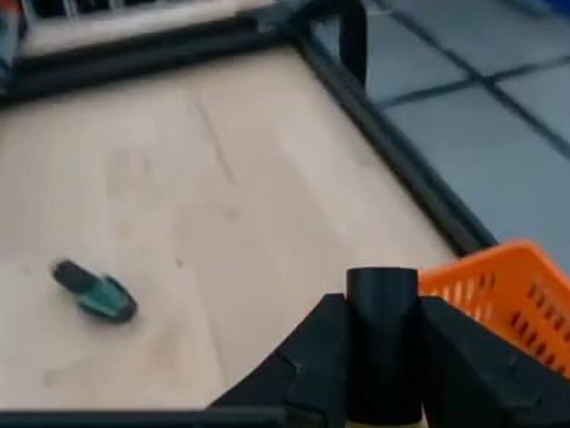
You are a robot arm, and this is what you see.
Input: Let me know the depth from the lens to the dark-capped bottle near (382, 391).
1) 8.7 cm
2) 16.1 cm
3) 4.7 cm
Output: 1
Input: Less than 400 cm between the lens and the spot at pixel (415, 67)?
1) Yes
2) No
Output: 1
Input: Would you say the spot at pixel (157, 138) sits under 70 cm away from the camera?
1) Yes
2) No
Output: 1
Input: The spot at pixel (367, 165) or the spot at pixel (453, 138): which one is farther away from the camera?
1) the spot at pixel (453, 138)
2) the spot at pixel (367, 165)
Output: 1
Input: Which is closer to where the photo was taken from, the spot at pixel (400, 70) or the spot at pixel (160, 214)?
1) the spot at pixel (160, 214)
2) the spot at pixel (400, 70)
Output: 1
